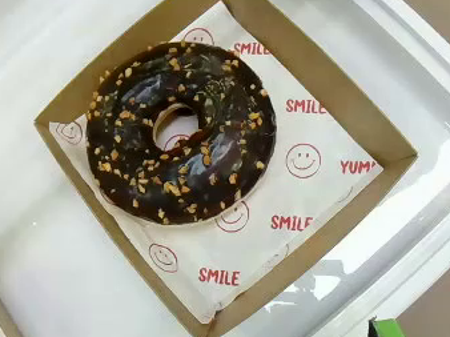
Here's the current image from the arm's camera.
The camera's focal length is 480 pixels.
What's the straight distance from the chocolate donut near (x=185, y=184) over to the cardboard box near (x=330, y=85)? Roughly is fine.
9cm.
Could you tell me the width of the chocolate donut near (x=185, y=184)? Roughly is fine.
9cm.
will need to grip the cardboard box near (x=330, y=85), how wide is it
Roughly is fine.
13cm.
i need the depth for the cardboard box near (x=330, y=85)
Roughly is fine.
23cm.
